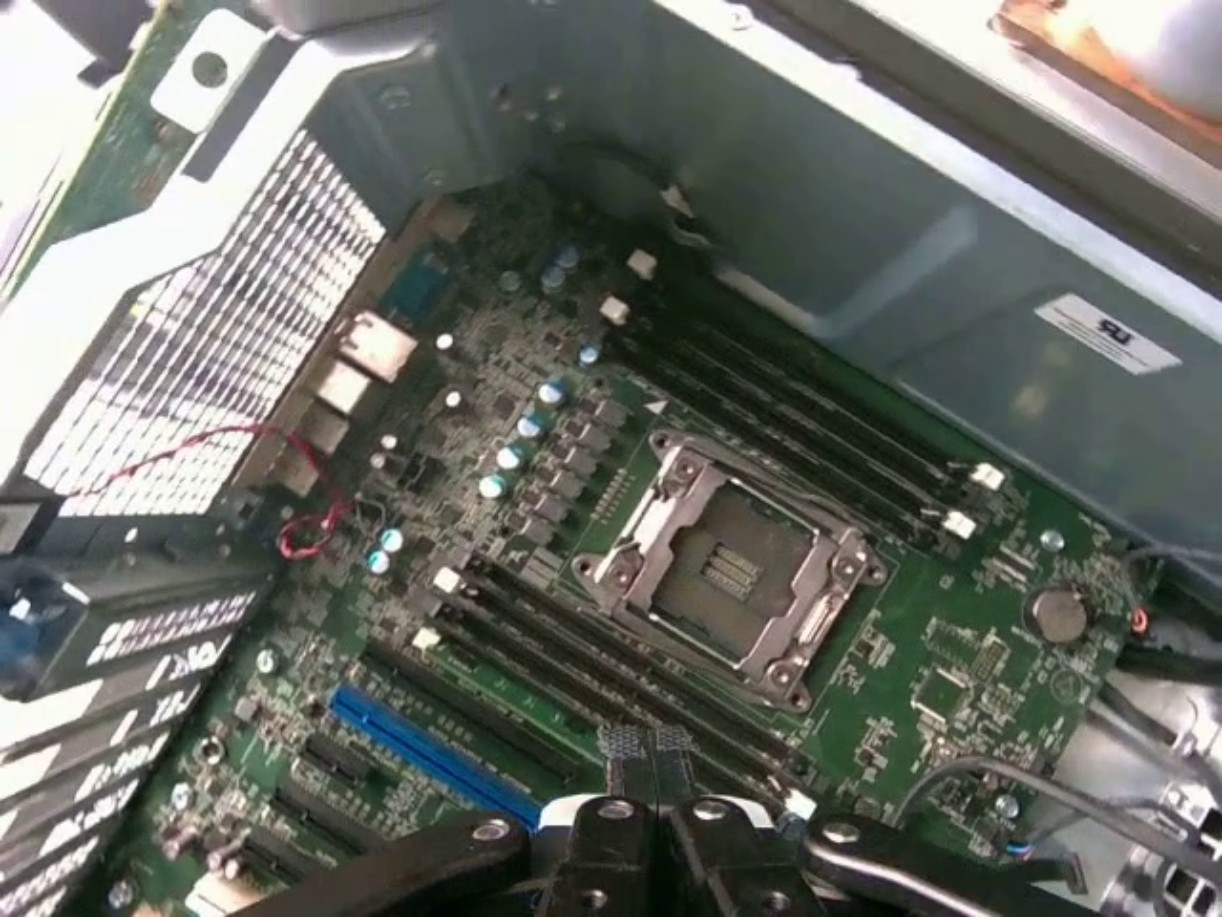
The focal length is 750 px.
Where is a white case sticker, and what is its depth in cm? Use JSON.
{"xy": [1072, 314], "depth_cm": 18.2}
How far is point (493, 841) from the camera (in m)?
0.088
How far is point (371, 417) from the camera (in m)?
0.285
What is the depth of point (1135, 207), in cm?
14.1
